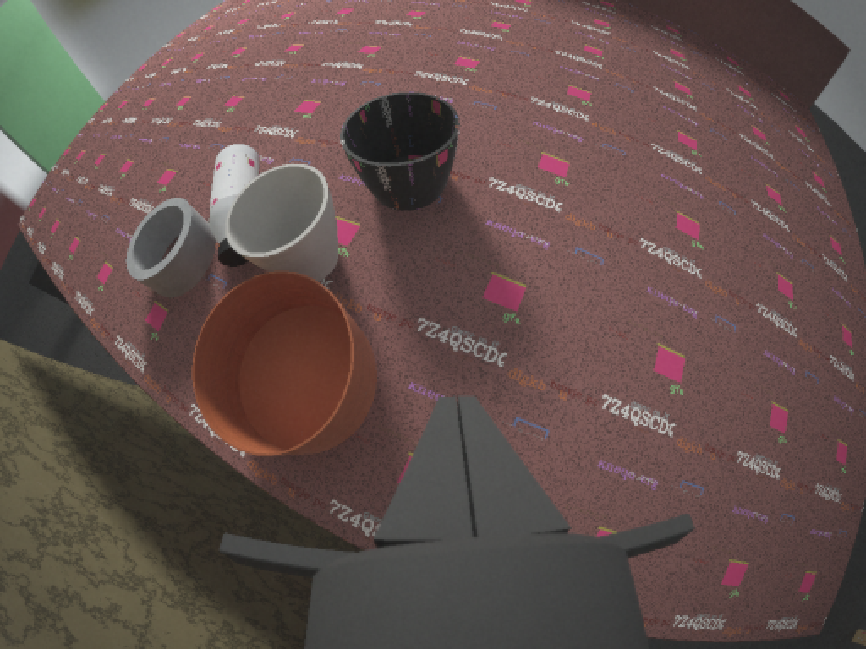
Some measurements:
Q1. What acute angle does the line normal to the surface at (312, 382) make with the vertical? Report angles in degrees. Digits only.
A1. 0

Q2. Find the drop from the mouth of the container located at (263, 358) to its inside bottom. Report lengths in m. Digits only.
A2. 0.062

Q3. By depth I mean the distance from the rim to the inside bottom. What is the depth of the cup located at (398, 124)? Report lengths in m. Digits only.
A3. 0.072

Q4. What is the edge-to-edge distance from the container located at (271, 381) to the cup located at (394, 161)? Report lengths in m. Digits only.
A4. 0.098

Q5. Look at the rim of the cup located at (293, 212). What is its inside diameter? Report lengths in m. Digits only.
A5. 0.079

